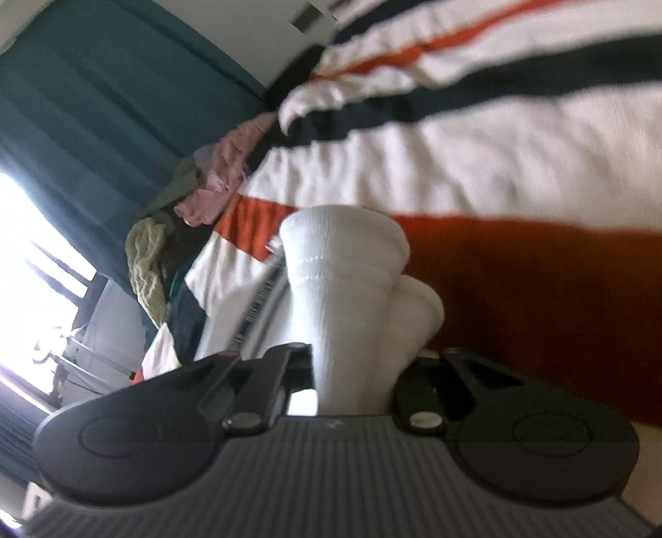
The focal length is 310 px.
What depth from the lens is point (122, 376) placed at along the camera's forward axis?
135.8 cm

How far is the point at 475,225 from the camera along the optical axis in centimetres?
17.8

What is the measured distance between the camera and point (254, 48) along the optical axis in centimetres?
137.8

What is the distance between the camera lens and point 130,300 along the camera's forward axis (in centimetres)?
144.9

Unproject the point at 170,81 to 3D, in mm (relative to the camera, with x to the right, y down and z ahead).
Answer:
(-941, -1079, 1382)

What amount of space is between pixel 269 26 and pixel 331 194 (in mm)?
1415

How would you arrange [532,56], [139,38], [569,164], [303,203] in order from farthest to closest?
[139,38]
[303,203]
[532,56]
[569,164]

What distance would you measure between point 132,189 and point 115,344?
2.808 feet

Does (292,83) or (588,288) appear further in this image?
(292,83)

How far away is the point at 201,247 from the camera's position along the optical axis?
1.18 metres

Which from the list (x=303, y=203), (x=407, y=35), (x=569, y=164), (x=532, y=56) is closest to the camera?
(x=569, y=164)

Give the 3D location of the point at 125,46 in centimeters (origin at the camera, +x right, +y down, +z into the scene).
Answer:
(-123.4, -129.6, 116.6)

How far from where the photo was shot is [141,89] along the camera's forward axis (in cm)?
130.1

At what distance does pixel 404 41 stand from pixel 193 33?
166.8cm

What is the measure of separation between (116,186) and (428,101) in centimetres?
162.1

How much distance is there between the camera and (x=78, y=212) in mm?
1192

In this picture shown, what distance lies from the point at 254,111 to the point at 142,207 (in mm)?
875

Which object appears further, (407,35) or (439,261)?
(407,35)

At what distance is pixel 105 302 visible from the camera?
1.38m

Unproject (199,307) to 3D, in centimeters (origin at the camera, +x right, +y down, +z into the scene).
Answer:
(-21.6, 6.4, 47.7)

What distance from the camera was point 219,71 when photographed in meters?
1.53

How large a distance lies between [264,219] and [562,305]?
0.41 metres
